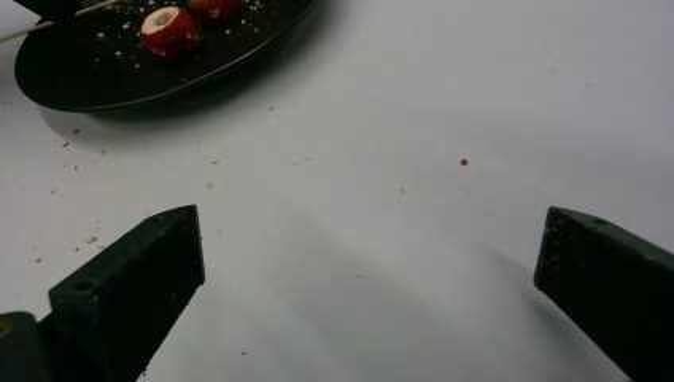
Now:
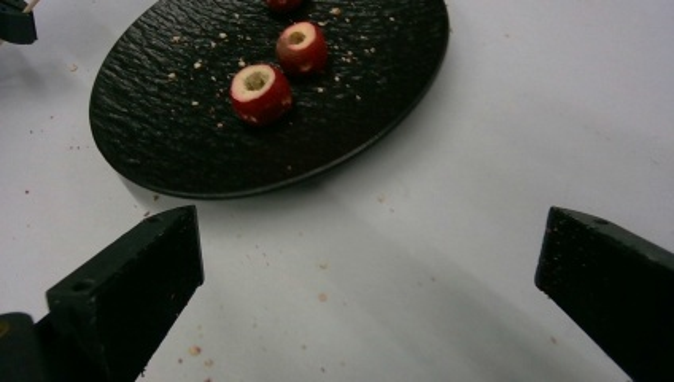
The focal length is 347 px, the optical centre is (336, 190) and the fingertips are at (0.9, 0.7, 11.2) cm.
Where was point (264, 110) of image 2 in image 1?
[170, 42]
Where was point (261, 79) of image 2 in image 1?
[168, 18]
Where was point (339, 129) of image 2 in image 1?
[237, 51]
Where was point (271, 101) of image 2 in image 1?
[175, 33]
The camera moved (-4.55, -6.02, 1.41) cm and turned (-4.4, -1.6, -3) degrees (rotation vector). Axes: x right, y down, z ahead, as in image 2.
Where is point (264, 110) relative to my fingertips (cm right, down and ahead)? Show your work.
In image 1: (170, 42)
Lens distortion: small
Corrected for the turn = (170, 42) rotated by (4.4, 1.6, 3) degrees = (185, 3)
Parallax in y = 3 - 110 = -107 px
Pixels from centre = 3 - 190 = -187 px
Depth = (focal length * move down - pixels from centre * move ahead) / parallax = (347 * (-6.02) - (-187) * 1.41) / (-107) = (-2088.94 - (-263.67)) / (-107) = -1825.27 / (-107) = 17.1 cm
Right of the camera = (x - centre x) * depth / focal length = (264 - 336) * 17.1 / 347 = -3.5 cm
Down from the camera = (y - centre y) * depth / focal length = (110 - 190) * 17.1 / 347 = -3.9 cm
From the fingertips = (right, down, depth) - fingertips = (-3.5, -3.9, 17.1) - (0.9, 0.7, 11.2) = (-4.4, -4.6, 5.9) cm
Would the fingertips close on that exact spot? no
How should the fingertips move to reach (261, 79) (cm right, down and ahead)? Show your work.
In image 1: (168, 18)
Lens distortion: small
Corrected for the turn = (168, 18) rotated by (4.4, 1.6, 3) degrees = (183, -23)
Parallax in y = -23 - 79 = -102 px
Pixels from centre = -23 - 190 = -213 px
Depth = (focal length * move down - pixels from centre * move ahead) / parallax = (347 * (-6.02) - (-213) * 1.41) / (-102) = (-2088.94 - (-300.33)) / (-102) = -1788.61 / (-102) = 17.5 cm
Right of the camera = (x - centre x) * depth / focal length = (261 - 336) * 17.5 / 347 = -3.8 cm
Down from the camera = (y - centre y) * depth / focal length = (79 - 190) * 17.5 / 347 = -5.6 cm
From the fingertips = (right, down, depth) - fingertips = (-3.8, -5.6, 17.5) - (0.9, 0.7, 11.2) = (-4.7, -6.3, 6.3) cm
Would the fingertips close on that exact spot? no
